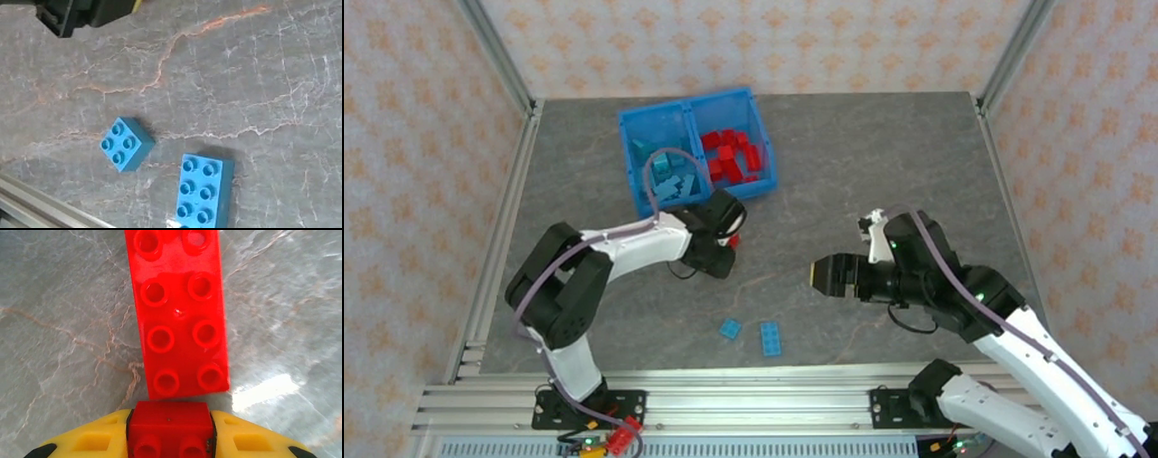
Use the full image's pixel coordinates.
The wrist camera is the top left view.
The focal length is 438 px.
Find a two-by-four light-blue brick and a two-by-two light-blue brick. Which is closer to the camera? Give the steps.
Two-by-four light-blue brick: pixel (202, 202), depth ~ 29.9 cm
Two-by-two light-blue brick: pixel (125, 144), depth ~ 34.5 cm
Comparison: 29.9 < 34.5
Closer to the camera: two-by-four light-blue brick
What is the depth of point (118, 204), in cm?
36.7
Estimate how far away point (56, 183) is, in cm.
41.6
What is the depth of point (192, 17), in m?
0.342
